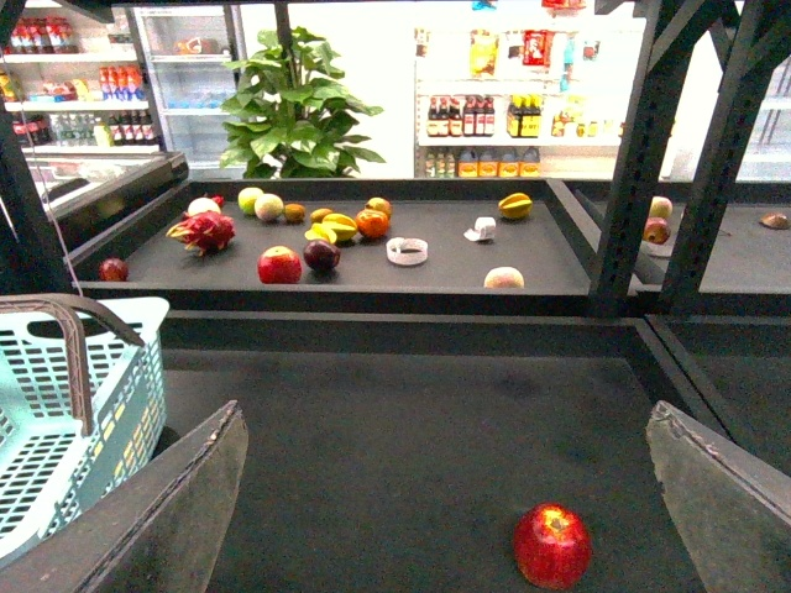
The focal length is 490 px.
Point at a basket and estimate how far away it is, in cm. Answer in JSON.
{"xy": [74, 407], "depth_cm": 43.2}
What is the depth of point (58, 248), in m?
0.918
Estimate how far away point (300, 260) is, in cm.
118.2
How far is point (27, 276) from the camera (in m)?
0.863
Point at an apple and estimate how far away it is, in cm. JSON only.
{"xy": [553, 545], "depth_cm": 48.2}
